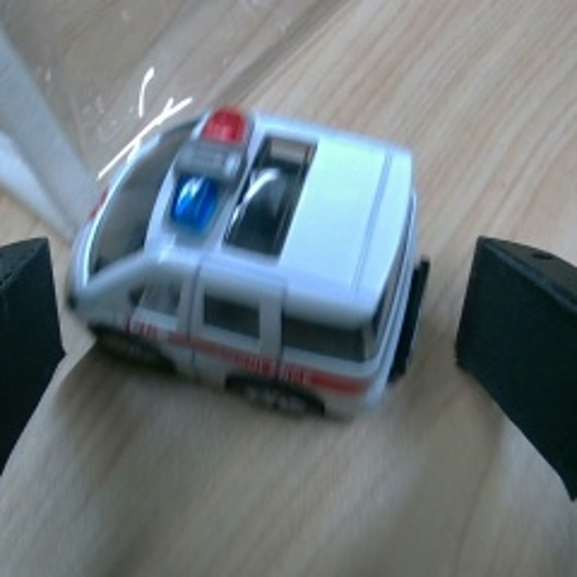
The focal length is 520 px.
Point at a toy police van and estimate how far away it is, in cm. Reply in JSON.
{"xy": [248, 280], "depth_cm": 7.3}
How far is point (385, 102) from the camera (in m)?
0.131
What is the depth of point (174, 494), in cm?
9.4
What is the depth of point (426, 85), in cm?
13.2
